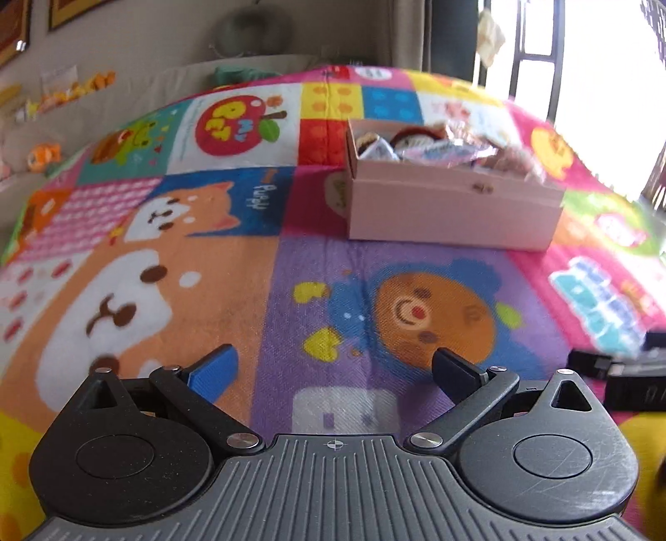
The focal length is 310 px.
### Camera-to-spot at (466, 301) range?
19.8 centimeters

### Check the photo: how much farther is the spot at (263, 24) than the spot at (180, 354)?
76.8 centimeters

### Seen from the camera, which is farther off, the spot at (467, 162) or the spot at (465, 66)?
the spot at (465, 66)

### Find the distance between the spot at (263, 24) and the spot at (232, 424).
137.4 centimeters

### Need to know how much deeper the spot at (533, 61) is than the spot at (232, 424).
184.6 centimeters

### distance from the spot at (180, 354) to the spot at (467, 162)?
26.6 centimeters

